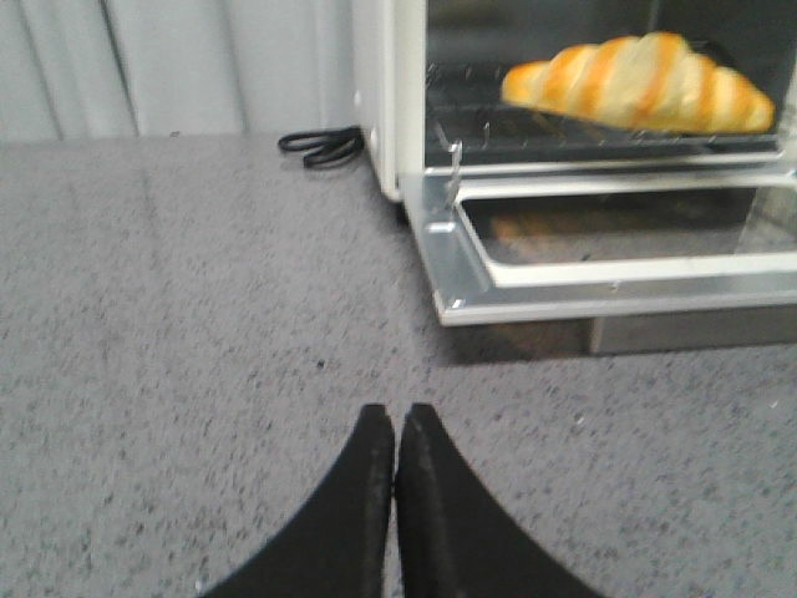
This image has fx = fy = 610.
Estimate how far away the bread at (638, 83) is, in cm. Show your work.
Physical size ≈ 5.6 cm
Opposite edges: (636, 129), (642, 38)
Apparent size = √((642 - 636)² + (129 - 38)²) = 91 px
Distance from the camera = focal length × physical size / apparent size = 610 × 5.6 / 91 = 37.5 cm
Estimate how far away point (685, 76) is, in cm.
34.6
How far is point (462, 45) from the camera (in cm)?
55.8
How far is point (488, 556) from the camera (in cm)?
6.4
